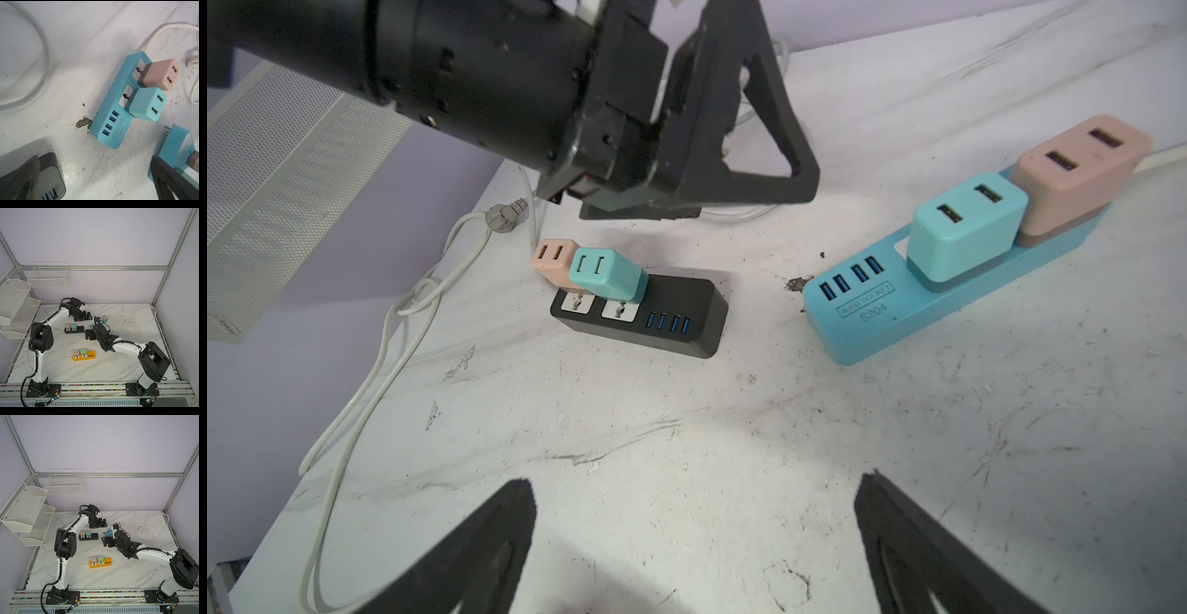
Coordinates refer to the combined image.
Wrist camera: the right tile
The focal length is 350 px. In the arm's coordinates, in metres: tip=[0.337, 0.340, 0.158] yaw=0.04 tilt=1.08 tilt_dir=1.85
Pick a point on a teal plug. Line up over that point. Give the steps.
Teal plug: pixel (607, 272)
Spot straight below the gripper: (785, 511)
Gap right in the image ≈ -0.088 m
Gap up in the image ≈ 0.135 m
Image right, in the arm's axes = (cos(yaw), sin(yaw)) = (cos(0.04), sin(0.04)) = (0.999, 0.040)
Image up, in the arm's axes = (-sin(yaw), cos(yaw)) = (-0.040, 0.999)
Move = gap right * image right + gap up * image up = -0.088 * (0.999, 0.040) + 0.135 * (-0.040, 0.999) = (-0.093, 0.131) m
Goal = tip + move = (0.337, 0.340) + (-0.093, 0.131) = (0.244, 0.471) m
Distance to move = sqrt((-0.093)^2 + 0.131^2) = 0.161 m
Lined up to begin with (within 0.02 m)? 0.161 >= 0.02, so no
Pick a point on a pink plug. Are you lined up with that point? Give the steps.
Pink plug: pixel (550, 253)
Spot straight below the gripper: (785, 511)
Gap right in the image ≈ -0.144 m
Gap up in the image ≈ 0.168 m
Image right, in the arm's axes = (cos(yaw), sin(yaw)) = (cos(0.04), sin(0.04)) = (0.999, 0.040)
Image up, in the arm's axes = (-sin(yaw), cos(yaw)) = (-0.040, 0.999)
Move = gap right * image right + gap up * image up = -0.144 * (0.999, 0.040) + 0.168 * (-0.040, 0.999) = (-0.151, 0.162) m
Goal = tip + move = (0.337, 0.340) + (-0.151, 0.162) = (0.186, 0.502) m
Distance to move = sqrt((-0.151)^2 + 0.162^2) = 0.221 m
Lined up (within 0.02 m)? 0.221 >= 0.02, so no
